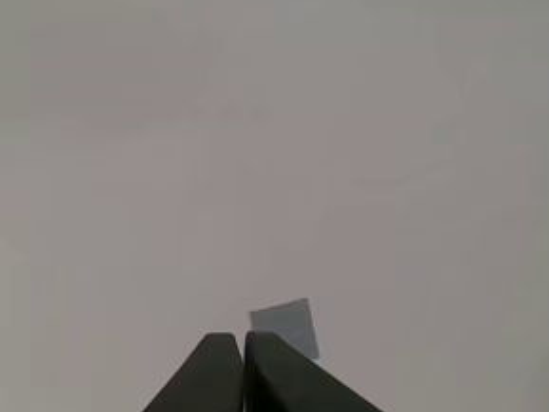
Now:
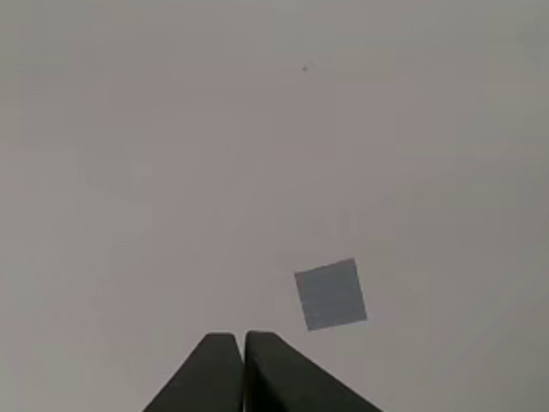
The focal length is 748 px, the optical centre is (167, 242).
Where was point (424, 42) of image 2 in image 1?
[384, 79]
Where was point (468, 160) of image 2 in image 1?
[425, 194]
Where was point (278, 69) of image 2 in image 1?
[242, 103]
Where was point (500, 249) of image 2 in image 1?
[456, 282]
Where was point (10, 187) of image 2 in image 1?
out of view
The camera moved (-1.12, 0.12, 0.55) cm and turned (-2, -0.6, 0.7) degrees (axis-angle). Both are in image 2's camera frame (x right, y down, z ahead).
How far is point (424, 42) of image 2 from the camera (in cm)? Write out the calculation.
Same point in image 1: (384, 79)
Lens distortion: small
With the camera's turn undone = (384, 79) rotated by (2, 0.6, -0.7) degrees = (392, 48)
Parallax in x = 392 - 424 = -32 px
Pixels from centre = 392 - 167 = 225 px
Depth = (focal length * move right - pixels from centre * move ahead) / parallax = (748 * (-1.12) - 225 * 0.55) / (-32) = (-837.76 - 123.75) / (-32) = -961.51 / (-32) = 30.0 cm
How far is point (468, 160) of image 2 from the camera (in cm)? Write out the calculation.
Same point in image 1: (425, 194)
Lens distortion: small
With the camera's turn undone = (425, 194) rotated by (2, 0.6, -0.7) degrees = (434, 164)
Parallax in x = 434 - 468 = -34 px
Pixels from centre = 434 - 167 = 267 px
Depth = (focal length * move right - pixels from centre * move ahead) / parallax = (748 * (-1.12) - 267 * 0.55) / (-34) = (-837.76 - 146.85) / (-34) = -984.61 / (-34) = 29.0 cm
